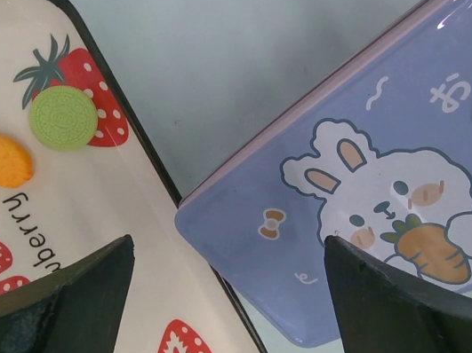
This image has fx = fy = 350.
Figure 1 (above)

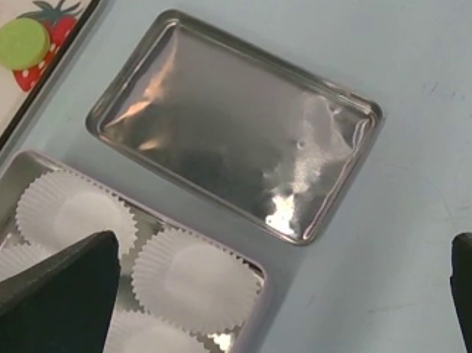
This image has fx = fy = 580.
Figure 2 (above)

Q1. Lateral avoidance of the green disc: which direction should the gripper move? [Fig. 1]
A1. right

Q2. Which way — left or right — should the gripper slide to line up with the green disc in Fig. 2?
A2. left

